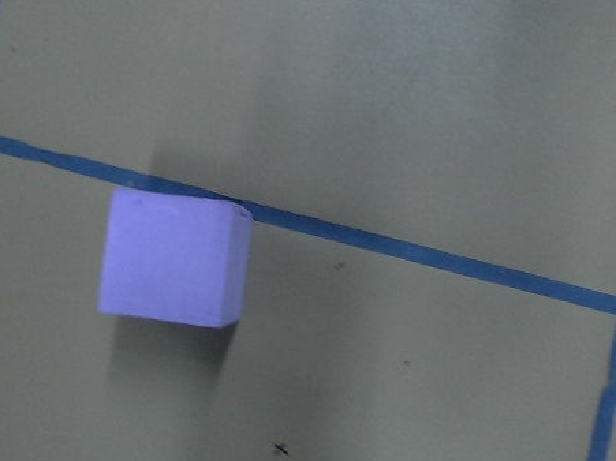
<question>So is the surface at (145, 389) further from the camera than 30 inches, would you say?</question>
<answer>No</answer>
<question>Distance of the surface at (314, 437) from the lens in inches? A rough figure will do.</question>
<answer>14 inches</answer>
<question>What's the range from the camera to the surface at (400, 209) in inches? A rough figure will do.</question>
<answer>14 inches</answer>
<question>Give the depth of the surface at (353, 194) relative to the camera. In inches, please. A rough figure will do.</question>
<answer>14 inches</answer>
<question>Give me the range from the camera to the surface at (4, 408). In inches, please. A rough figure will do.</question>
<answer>14 inches</answer>
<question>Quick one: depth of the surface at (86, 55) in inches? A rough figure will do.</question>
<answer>15 inches</answer>
